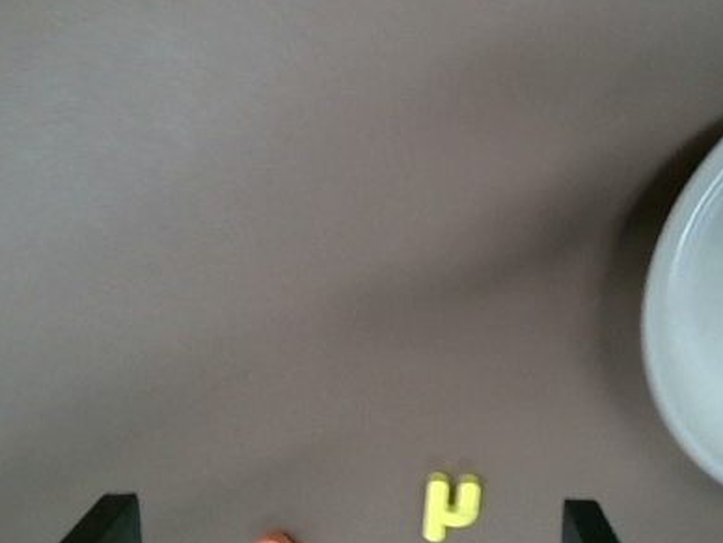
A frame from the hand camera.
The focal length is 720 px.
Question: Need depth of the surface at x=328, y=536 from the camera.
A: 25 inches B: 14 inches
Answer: B

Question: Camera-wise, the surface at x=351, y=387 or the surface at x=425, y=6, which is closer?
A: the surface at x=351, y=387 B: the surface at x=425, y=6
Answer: B

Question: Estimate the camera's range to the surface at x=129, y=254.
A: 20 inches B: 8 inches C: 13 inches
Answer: C

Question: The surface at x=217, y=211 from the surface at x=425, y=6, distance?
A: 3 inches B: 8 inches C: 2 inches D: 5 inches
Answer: D

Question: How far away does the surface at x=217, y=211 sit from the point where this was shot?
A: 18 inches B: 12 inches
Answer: B

